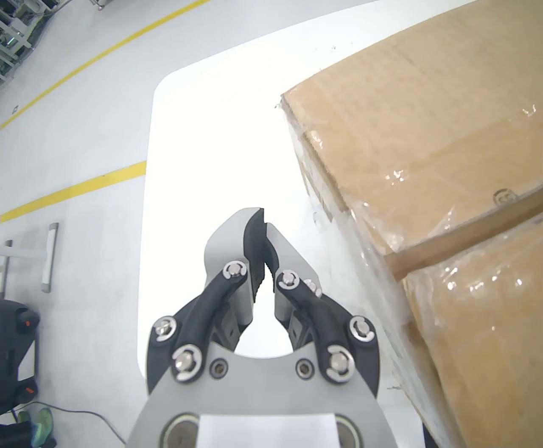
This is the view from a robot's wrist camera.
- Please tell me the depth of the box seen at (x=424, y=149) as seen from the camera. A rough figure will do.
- 0.09 metres.
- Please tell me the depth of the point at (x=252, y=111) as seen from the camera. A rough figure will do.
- 0.33 metres.
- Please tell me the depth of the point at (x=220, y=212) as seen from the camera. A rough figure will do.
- 0.31 metres.
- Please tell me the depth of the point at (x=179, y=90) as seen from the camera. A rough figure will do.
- 0.40 metres.
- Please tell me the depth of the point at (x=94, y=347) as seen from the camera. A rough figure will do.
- 1.06 metres.
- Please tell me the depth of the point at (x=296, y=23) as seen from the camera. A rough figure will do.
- 1.16 metres.
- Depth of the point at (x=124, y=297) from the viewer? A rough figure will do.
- 1.07 metres.
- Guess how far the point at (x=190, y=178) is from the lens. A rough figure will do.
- 0.34 metres.
